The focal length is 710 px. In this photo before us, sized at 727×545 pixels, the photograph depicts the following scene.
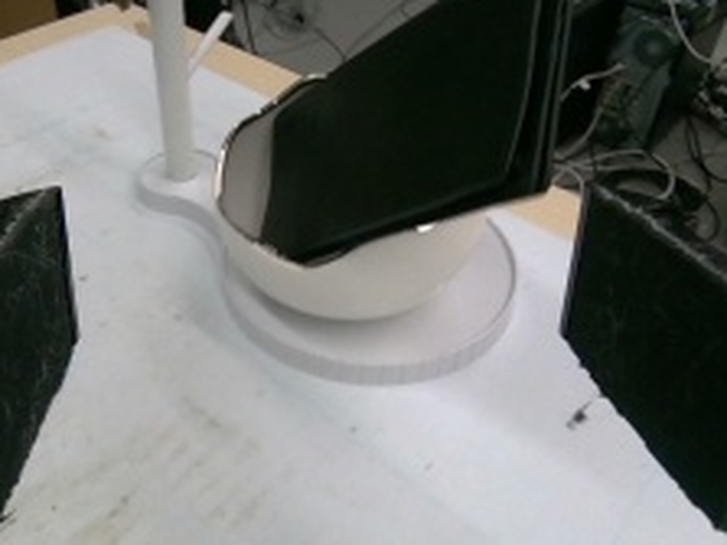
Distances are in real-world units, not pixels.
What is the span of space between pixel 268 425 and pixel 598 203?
0.251 m

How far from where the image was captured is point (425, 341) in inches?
14.38

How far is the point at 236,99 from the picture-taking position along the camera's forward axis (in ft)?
1.868

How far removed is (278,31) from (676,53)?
46.47 inches

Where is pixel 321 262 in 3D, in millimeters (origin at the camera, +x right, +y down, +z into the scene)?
(-19, -4, 311)

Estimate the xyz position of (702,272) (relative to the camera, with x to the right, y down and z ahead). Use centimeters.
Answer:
(3.9, 0.0, 8.9)

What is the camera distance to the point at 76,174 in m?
0.477

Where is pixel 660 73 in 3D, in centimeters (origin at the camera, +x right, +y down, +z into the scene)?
(62.4, -42.5, 161.0)

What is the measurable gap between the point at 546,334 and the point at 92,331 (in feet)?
0.797

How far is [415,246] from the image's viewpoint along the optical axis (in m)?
0.310

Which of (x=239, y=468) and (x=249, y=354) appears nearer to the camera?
(x=239, y=468)

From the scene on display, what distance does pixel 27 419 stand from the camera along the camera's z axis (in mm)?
88

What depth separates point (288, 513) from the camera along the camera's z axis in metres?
0.301

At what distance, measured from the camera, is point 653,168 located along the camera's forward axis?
168.4 cm

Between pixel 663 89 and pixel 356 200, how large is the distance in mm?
1522

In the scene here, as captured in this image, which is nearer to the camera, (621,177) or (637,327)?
(637,327)

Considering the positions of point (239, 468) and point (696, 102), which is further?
point (696, 102)

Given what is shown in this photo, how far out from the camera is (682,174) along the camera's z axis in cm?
170.7

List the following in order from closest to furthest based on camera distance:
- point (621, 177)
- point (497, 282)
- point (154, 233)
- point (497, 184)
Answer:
1. point (497, 184)
2. point (497, 282)
3. point (154, 233)
4. point (621, 177)

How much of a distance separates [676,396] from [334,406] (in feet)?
0.861

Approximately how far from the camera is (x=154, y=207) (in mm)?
451

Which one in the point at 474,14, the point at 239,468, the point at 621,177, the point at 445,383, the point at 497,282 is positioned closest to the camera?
the point at 474,14

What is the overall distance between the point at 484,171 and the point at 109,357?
225 mm
